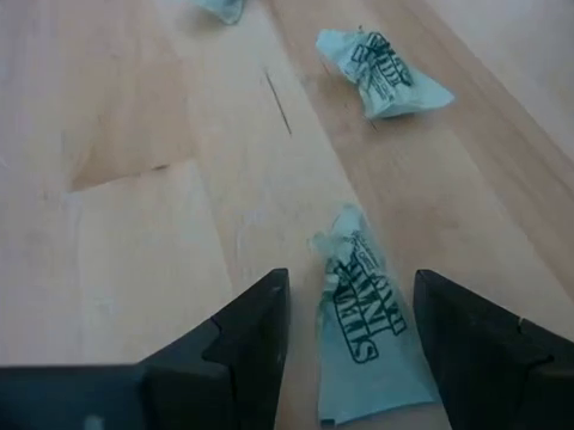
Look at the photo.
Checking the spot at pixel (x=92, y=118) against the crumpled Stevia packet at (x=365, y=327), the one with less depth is the crumpled Stevia packet at (x=365, y=327).
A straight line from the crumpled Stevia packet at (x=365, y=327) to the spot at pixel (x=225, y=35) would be 0.137 m long.
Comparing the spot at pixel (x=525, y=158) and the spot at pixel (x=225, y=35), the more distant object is the spot at pixel (x=225, y=35).
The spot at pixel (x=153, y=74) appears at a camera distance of 0.160 m.
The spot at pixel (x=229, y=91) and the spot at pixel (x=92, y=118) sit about 0.051 m from each other.
